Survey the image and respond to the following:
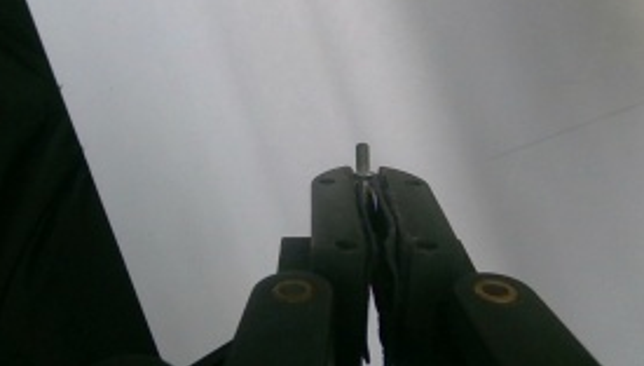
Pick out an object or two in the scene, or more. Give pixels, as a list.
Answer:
- small metal screw [364, 153]

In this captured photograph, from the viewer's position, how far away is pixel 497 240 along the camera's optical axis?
0.269 m

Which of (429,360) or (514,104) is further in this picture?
(514,104)

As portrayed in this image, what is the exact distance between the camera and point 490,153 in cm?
26.8

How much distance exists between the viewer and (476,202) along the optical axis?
0.885 feet

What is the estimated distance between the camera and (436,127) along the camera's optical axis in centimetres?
27.1

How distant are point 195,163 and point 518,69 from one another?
0.180 m

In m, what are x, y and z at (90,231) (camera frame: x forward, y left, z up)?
(0.359, 0.164, -0.034)

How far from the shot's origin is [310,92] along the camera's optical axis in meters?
0.278

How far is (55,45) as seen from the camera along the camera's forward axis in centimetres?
29.2

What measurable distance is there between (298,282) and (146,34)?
25.0 centimetres

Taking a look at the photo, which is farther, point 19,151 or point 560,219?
point 19,151

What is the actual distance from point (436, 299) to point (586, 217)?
221 millimetres

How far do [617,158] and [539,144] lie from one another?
40mm

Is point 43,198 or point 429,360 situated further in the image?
point 43,198

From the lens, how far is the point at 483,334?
0.063 m

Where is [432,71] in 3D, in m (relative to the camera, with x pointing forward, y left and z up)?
(0.270, -0.058, 0.059)

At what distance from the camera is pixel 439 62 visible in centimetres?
27.0
